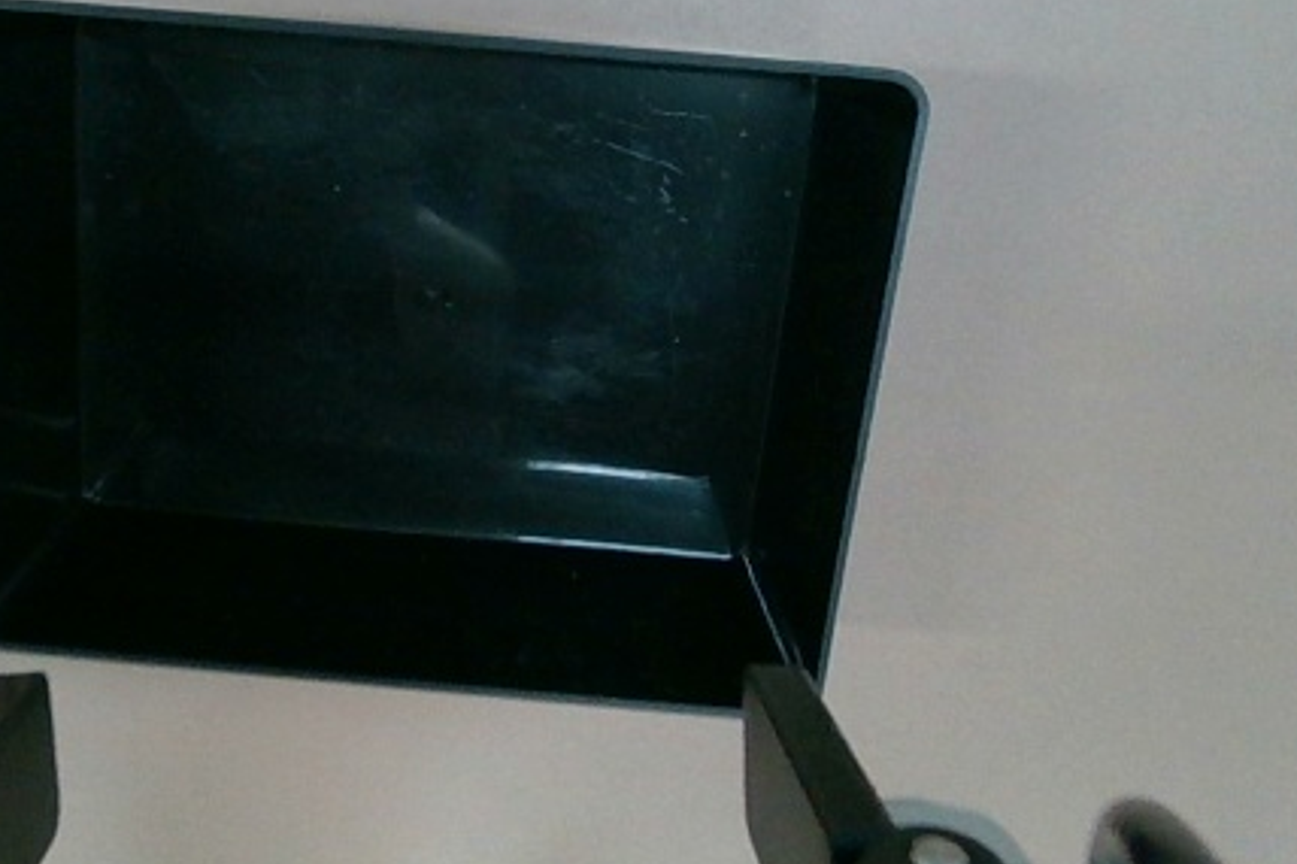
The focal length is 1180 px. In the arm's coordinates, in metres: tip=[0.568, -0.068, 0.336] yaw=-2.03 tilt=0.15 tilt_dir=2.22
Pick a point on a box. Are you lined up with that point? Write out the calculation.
Box: pixel (419, 359)
Where the gripper would land: (495, 202)
Offset right in the image ≈ -0.034 m
Offset up in the image ≈ -0.071 m
Image right, in the arm's axes = (cos(yaw), sin(yaw)) = (cos(-2.03), sin(-2.03)) = (-0.443, -0.896)
Image up, in the arm's axes = (-sin(yaw), cos(yaw)) = (0.896, -0.443)
Move = offset right * image right + offset up * image up = -0.034 * (-0.443, -0.896) + (-0.071) * (0.896, -0.443) = (-0.049, 0.062) m
Target = tip + move = (0.568, -0.068) + (-0.049, 0.062) = (0.519, -0.006) m
Length of the move = sqrt((-0.049)^2 + 0.062^2) = 0.079 m
Lined up (within 0.02 m)? 0.079 >= 0.02, so no
